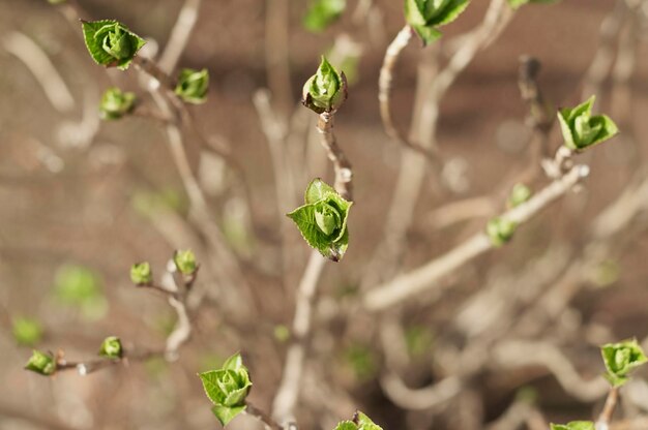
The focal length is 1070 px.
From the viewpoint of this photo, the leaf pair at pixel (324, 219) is 33 cm away.
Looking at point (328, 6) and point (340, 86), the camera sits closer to point (340, 86).
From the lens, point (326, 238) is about 33 cm away.
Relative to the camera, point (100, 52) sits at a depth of 34 cm.
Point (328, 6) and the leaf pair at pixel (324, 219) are 18 cm apart.
